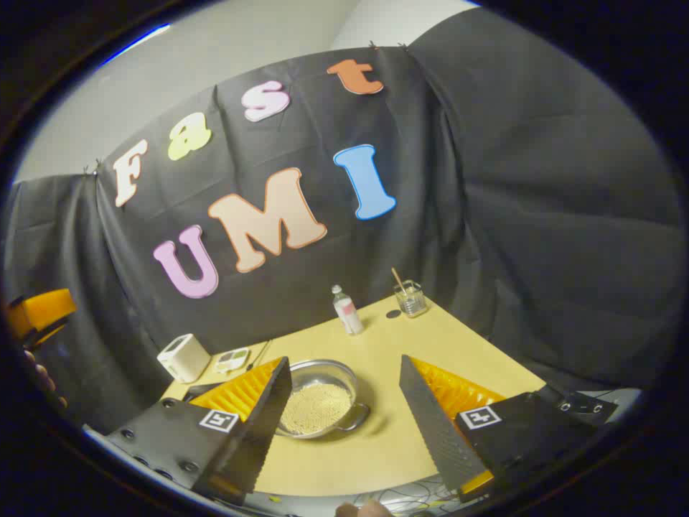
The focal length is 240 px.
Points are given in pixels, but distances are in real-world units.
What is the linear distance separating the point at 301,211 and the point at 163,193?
61.5 cm

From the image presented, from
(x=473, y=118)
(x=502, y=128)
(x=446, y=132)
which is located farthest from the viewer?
(x=446, y=132)

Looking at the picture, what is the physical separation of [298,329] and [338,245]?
1.411 ft

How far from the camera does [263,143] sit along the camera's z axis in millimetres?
746

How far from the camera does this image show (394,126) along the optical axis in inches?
30.39

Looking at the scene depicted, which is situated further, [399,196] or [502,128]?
[399,196]

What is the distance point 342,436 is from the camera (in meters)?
0.331

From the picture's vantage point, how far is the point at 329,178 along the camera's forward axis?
80.1 cm

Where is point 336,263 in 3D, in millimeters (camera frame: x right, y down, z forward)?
(-28, 23, 875)

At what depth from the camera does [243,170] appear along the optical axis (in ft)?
2.484

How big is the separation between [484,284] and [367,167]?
748 mm

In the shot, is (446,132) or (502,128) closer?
(502,128)

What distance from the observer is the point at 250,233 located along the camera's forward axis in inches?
31.62

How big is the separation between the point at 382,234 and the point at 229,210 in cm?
59.4

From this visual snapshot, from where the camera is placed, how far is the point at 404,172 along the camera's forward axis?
814mm

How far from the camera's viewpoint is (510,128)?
0.473 m

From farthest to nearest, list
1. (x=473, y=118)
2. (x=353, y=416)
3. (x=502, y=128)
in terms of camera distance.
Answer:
(x=473, y=118) > (x=502, y=128) > (x=353, y=416)

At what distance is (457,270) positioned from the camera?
37.33 inches

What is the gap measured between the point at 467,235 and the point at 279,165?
2.702 ft

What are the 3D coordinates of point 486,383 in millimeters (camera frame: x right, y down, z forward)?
(290, 288, 339)

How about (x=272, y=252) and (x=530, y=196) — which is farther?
(x=272, y=252)

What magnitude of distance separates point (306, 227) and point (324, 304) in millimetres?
345

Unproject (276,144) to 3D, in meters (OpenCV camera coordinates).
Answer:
(-0.256, -0.491, 0.752)
